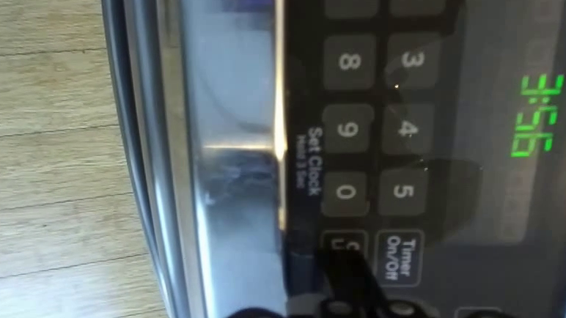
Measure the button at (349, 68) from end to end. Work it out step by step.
True size ≈ 1.4 cm
Endpoints: (349, 35), (349, 89)
Apparent size = 89 - 35 = 54 px
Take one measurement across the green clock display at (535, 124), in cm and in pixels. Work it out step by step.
True size ≈ 2.3 cm
Endpoints: (531, 155), (543, 74)
Apparent size = √((543 - 531)² + (155 - 74)²) = 82 px
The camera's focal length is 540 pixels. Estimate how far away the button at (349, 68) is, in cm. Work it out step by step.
Distance = focal length · true size / apparent size = 540 · 1.4 / 54 = 14.0 cm
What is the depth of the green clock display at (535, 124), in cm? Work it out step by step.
Distance = focal length · true size / apparent size = 540 · 2.3 / 82 = 15.1 cm
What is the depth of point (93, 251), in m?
1.094
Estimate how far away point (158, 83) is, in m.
0.249
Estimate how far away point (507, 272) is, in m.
0.172
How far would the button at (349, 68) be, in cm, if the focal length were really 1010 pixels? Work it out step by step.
Distance = focal length · true size / apparent size = 1010 · 1.4 / 54 = 26.2 cm
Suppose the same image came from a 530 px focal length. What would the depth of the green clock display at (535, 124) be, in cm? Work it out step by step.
Distance = focal length · true size / apparent size = 530 · 2.3 / 82 = 14.9 cm
